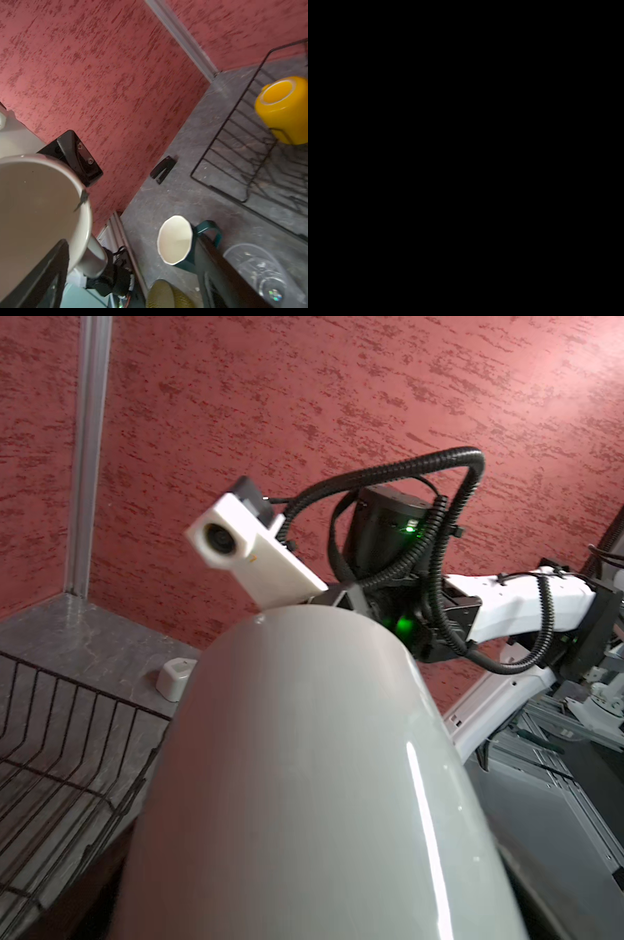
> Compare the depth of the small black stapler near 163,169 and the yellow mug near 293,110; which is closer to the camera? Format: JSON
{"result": "yellow mug"}
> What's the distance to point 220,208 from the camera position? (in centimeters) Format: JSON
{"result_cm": 44.4}
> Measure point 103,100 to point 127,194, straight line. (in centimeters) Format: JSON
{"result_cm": 40.2}
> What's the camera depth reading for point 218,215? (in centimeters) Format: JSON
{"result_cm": 43.8}
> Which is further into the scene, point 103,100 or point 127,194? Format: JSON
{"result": "point 127,194"}
